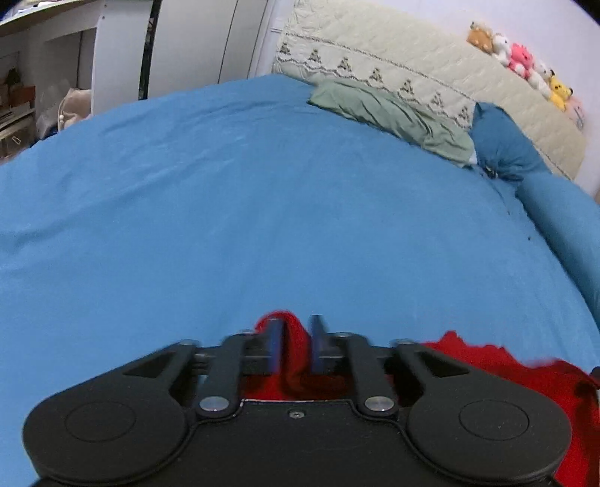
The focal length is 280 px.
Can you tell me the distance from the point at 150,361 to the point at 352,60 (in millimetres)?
1339

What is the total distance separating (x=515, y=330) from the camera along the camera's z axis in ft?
0.867

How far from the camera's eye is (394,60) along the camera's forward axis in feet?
3.120

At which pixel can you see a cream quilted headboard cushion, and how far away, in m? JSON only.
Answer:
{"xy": [431, 71], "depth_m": 0.931}

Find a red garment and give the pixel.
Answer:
(506, 369)

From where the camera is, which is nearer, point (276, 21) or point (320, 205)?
point (320, 205)

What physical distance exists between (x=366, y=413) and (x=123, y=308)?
182mm

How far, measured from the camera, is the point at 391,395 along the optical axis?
0.205ft

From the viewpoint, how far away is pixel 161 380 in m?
0.067

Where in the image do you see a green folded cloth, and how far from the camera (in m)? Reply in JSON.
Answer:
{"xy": [390, 116], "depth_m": 0.794}

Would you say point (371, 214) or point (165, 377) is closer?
point (165, 377)

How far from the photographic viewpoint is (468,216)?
0.478 m

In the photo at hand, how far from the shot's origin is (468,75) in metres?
0.884

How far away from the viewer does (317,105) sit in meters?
0.802

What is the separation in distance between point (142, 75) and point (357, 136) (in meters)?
0.665

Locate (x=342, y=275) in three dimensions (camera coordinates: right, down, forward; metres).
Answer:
(0.043, 0.015, 0.258)

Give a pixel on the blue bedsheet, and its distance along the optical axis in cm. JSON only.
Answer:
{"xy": [263, 225], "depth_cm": 28.1}

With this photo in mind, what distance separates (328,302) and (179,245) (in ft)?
0.455

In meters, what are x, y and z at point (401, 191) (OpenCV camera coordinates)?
(0.186, -0.121, 0.455)

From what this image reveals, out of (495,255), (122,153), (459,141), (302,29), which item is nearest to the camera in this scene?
(122,153)

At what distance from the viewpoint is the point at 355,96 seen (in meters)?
0.798
